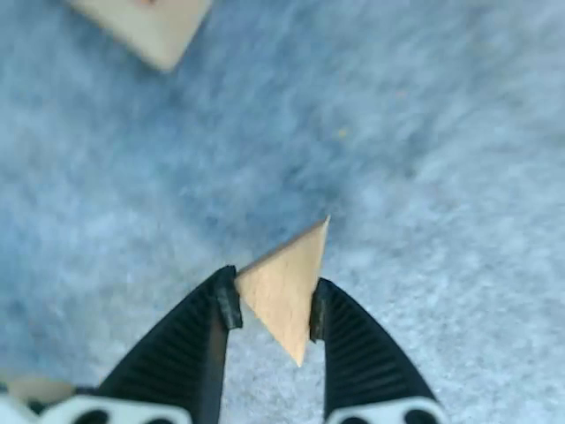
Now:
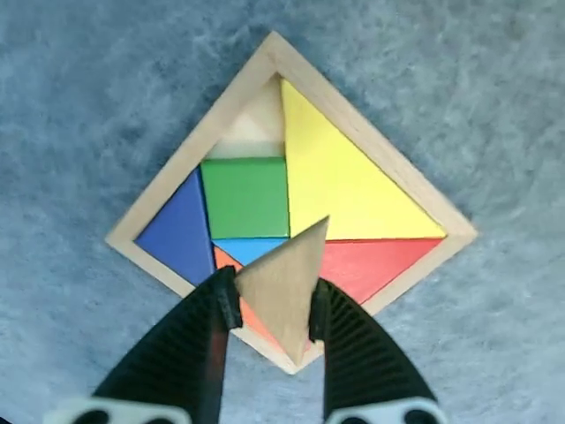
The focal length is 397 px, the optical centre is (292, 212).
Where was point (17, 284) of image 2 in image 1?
out of view
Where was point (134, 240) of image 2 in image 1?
out of view
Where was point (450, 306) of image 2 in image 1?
out of view
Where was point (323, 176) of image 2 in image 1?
out of view
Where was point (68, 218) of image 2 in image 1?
out of view
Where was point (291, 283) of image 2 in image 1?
moved
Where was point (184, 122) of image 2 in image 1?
out of view
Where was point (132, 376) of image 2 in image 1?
on the gripper
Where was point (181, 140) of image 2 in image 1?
out of view
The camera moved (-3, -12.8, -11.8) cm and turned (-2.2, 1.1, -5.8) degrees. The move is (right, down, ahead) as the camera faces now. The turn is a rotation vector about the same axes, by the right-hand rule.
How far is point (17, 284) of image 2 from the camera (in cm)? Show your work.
Same point in image 1: out of view, so can't triangulate
Depth by eye ≈ 20.5 cm
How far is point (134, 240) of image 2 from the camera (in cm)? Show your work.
Same point in image 1: out of view, so can't triangulate
Depth by eye ≈ 18.3 cm
